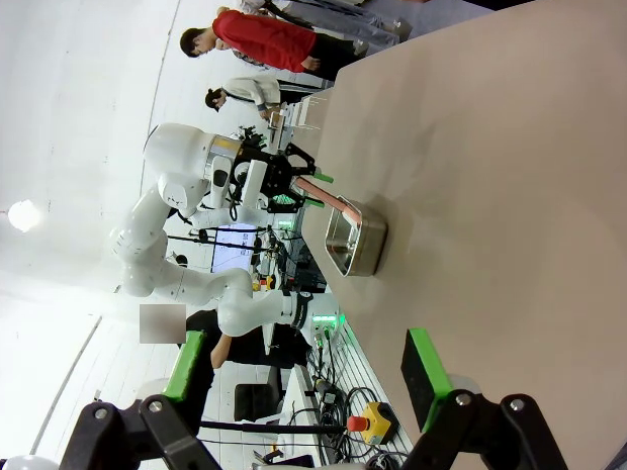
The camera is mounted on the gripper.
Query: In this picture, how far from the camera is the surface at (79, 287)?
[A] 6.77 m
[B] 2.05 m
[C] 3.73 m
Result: [C]
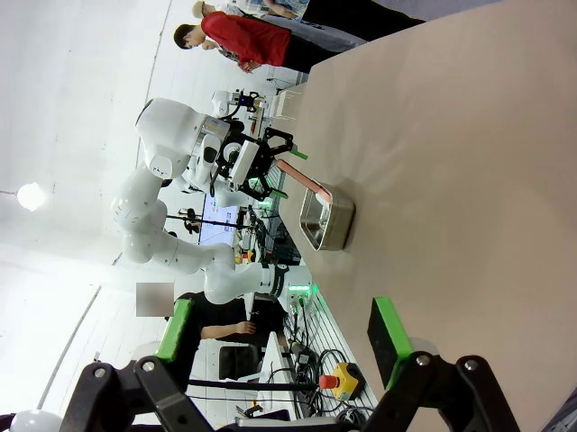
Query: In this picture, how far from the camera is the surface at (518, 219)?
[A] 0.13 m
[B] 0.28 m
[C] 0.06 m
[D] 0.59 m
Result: [B]
